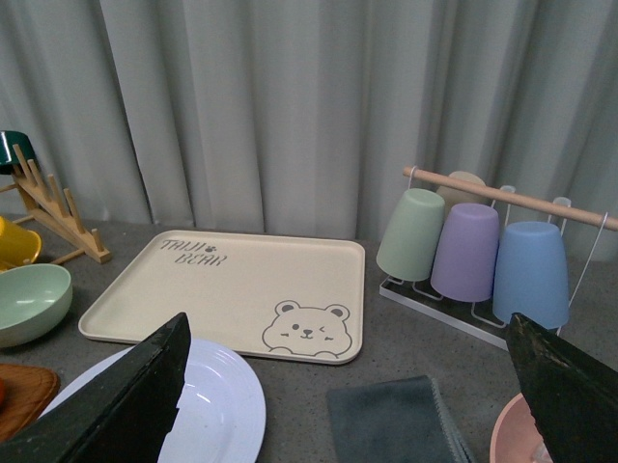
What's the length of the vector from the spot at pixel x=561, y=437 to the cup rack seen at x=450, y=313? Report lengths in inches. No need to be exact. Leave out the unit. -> 19
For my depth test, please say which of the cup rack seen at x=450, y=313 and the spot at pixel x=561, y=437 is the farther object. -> cup rack seen at x=450, y=313
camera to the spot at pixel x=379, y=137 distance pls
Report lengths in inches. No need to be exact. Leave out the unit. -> 25
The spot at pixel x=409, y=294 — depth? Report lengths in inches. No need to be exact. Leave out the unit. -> 22
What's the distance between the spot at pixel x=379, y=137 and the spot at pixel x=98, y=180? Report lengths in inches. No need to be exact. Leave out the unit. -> 21
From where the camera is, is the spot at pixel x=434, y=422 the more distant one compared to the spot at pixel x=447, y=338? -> no
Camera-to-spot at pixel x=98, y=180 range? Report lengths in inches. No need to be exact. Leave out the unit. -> 29
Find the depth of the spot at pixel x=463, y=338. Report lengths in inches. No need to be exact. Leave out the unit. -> 20
